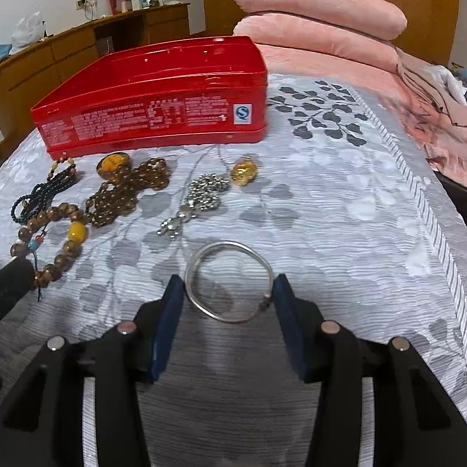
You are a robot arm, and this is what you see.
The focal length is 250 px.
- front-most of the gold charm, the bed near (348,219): The bed
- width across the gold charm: 0.9 inches
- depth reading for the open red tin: 7.2 inches
